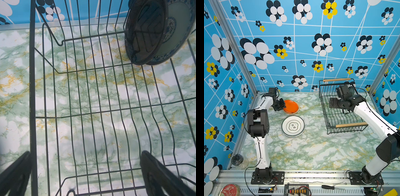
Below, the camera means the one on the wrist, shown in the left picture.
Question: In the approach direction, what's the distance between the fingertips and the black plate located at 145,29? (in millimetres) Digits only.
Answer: 249

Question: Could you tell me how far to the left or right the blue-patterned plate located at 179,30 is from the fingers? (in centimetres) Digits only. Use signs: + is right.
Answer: 19.8

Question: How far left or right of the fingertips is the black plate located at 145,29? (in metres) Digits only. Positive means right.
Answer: 0.149

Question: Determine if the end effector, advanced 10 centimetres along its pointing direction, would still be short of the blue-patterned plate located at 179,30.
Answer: Yes

